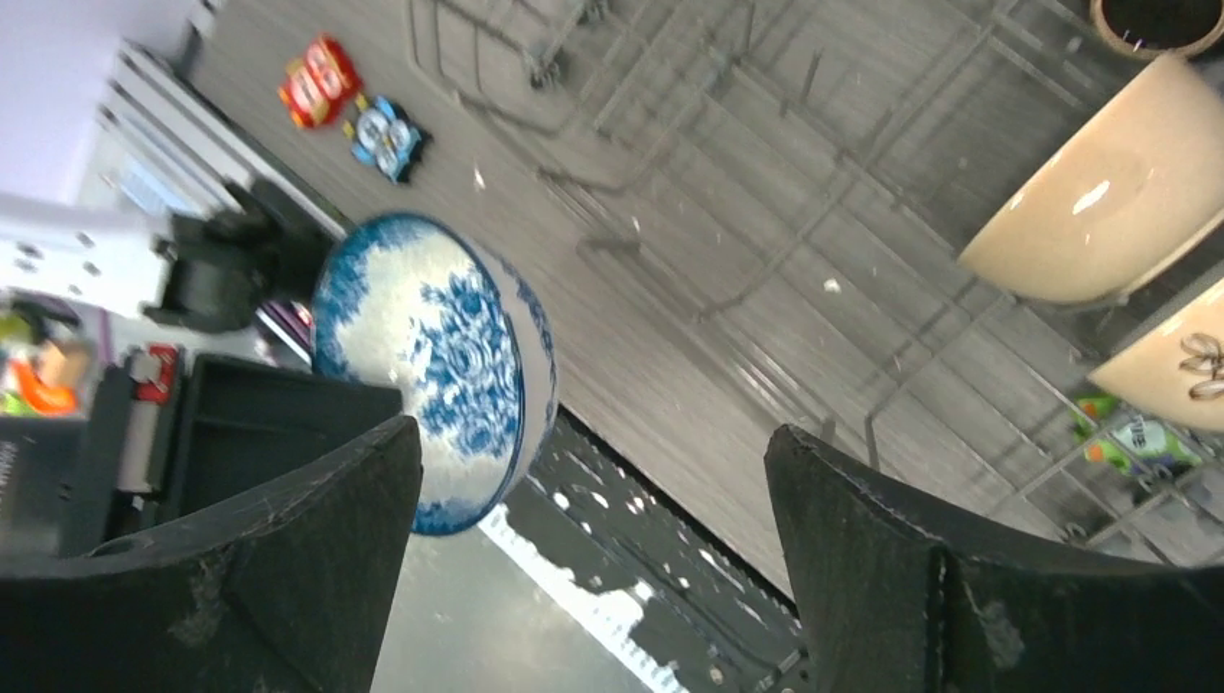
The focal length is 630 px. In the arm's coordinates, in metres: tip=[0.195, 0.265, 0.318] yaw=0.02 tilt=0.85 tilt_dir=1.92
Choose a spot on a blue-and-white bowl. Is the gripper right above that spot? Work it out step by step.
Blue-and-white bowl: at (430, 321)
Where the gripper would land: (749, 346)
Error right in the image ≈ -0.108 m
Error up in the image ≈ 0.022 m
Image right, in the arm's axes = (cos(yaw), sin(yaw)) = (cos(0.02), sin(0.02)) = (1.000, 0.020)
Image up, in the arm's axes = (-sin(yaw), cos(yaw)) = (-0.020, 1.000)
Move = error right × image right + error up × image up = -0.108 × (1.000, 0.020) + 0.022 × (-0.020, 1.000) = (-0.108, 0.020) m
Goal = tip + move = (0.195, 0.265) + (-0.108, 0.020) = (0.087, 0.285) m
Length of the move = √((-0.108)² + 0.020²) = 0.110 m
Lined up (within 0.02 m)? 0.110 ≥ 0.02, so no
